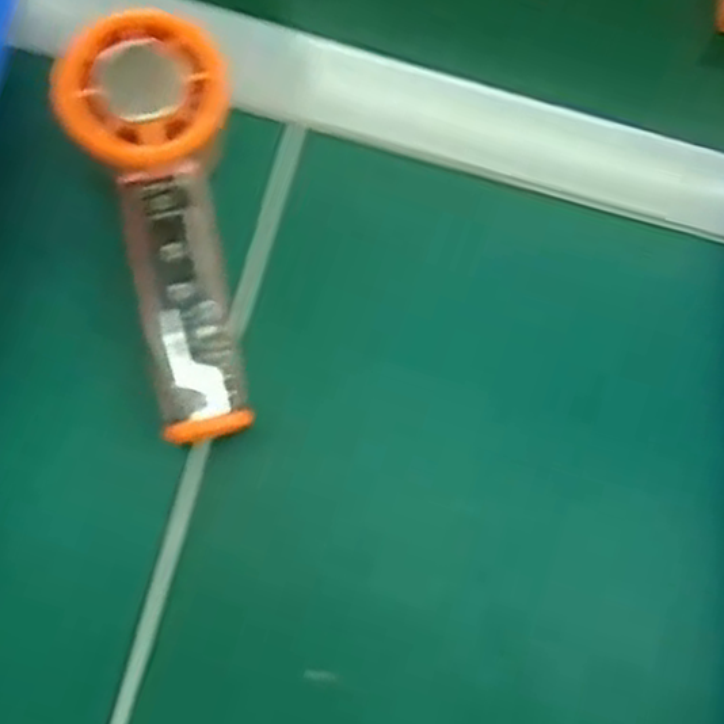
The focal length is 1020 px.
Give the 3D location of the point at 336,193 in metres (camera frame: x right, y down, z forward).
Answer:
(-0.010, -0.070, 0.423)

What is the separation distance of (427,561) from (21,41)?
25.7cm

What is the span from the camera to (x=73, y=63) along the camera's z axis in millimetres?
356

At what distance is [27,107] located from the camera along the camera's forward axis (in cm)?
38.8

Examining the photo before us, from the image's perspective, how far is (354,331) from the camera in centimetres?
42.2

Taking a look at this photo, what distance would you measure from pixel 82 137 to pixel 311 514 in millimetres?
171

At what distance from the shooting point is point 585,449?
0.407 m

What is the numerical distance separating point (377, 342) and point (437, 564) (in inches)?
3.63

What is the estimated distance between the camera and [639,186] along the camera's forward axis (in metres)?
0.417

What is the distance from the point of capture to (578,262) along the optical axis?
0.419 meters

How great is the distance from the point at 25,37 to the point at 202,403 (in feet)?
0.525

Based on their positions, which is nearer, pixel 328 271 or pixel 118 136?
pixel 118 136

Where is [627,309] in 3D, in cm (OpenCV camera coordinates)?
(10.8, -2.1, 41.3)

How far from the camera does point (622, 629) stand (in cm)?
39.6

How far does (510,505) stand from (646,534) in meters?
0.054

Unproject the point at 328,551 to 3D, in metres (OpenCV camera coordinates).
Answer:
(-0.013, 0.076, 0.415)

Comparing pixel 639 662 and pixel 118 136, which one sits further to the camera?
pixel 639 662

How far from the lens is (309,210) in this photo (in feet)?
1.385

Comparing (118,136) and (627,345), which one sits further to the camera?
(627,345)

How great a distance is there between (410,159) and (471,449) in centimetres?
12.4

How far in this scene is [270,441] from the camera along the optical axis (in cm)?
41.7
